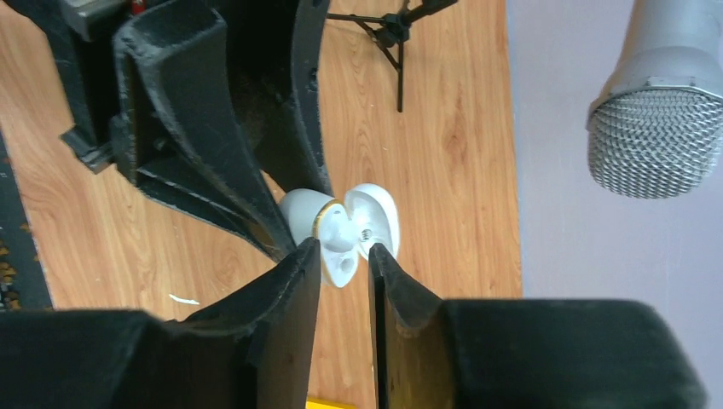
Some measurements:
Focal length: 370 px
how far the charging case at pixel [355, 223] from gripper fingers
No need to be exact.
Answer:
2 cm
